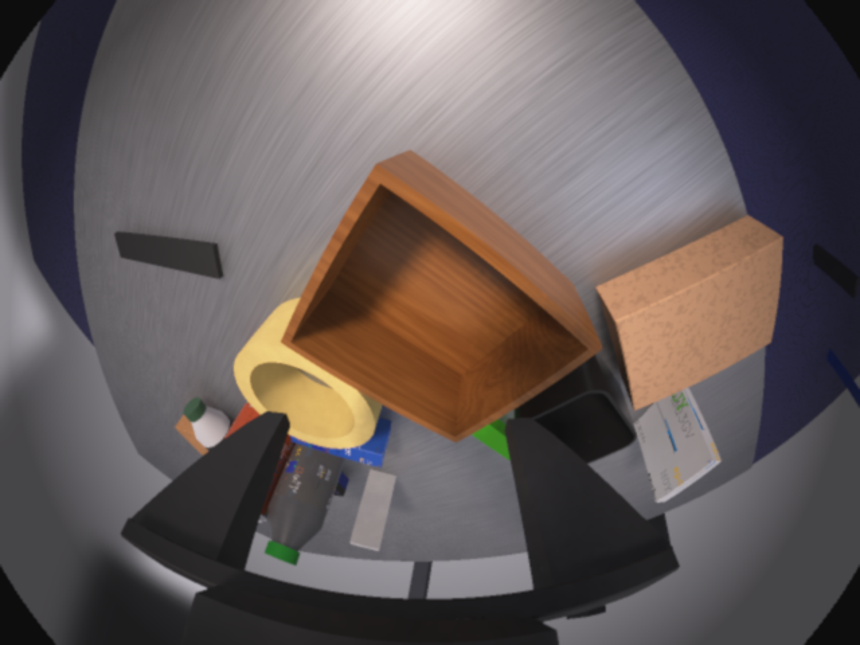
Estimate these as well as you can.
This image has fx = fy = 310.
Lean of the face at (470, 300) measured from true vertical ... 90 degrees
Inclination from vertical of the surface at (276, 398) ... 0 degrees
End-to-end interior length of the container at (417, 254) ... 10.2 cm
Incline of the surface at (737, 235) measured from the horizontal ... 90 degrees
